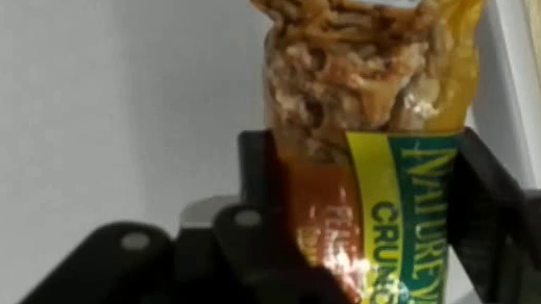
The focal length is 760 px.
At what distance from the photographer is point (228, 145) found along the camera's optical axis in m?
0.268

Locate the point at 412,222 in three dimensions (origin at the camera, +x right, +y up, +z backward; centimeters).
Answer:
(2.7, -1.3, -15.2)

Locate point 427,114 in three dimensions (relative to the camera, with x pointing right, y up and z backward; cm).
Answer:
(3.1, 0.8, -15.2)

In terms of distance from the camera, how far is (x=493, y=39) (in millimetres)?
247

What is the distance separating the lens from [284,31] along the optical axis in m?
0.149

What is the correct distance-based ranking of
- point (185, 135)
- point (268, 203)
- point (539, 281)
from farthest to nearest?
point (185, 135) → point (268, 203) → point (539, 281)

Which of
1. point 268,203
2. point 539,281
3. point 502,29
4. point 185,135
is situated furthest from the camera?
point 185,135

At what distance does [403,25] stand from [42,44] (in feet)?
0.474

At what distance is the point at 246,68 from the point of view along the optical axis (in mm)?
257

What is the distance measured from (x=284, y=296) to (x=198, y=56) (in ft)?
0.545

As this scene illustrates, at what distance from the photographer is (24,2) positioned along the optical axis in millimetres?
243

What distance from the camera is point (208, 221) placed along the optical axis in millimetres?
132

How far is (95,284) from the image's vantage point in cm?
10.8

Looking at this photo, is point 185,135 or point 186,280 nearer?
point 186,280

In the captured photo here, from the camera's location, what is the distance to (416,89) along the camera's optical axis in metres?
0.150

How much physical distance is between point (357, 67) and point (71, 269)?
67mm

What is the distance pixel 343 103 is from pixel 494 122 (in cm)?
13.1

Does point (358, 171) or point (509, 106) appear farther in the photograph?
point (509, 106)

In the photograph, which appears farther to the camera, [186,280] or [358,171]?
[358,171]

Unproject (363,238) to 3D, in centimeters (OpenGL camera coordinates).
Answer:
(1.8, -1.7, -15.1)

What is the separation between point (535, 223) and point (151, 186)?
171 millimetres

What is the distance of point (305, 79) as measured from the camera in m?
0.148
